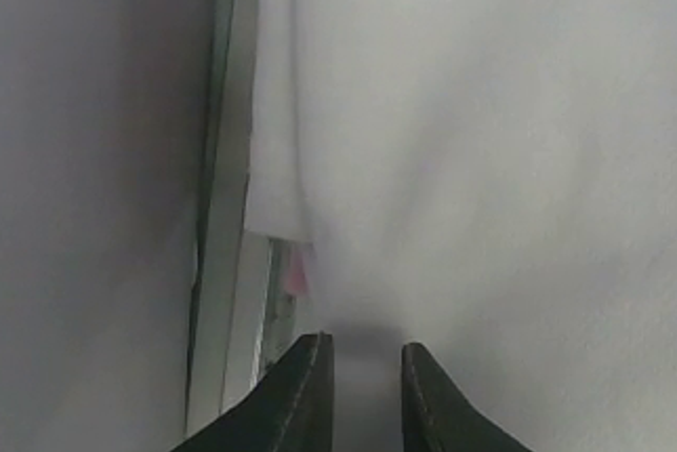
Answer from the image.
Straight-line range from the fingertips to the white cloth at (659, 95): 74 millimeters.
